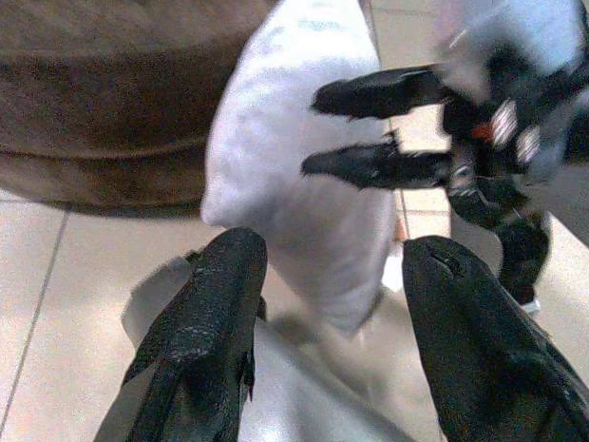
Prompt: Distance of the spot at (x=33, y=241) from camera < 90 centimetres?
1. No
2. Yes
Response: 2. Yes

Prompt: Depth reading at the spot at (x=570, y=395)?
1. 5.5 centimetres
2. 11.6 centimetres
Response: 1. 5.5 centimetres

Prompt: Is the spot at (x=45, y=178) less than 30 centimetres from the camera?
1. Yes
2. No
Response: 2. No

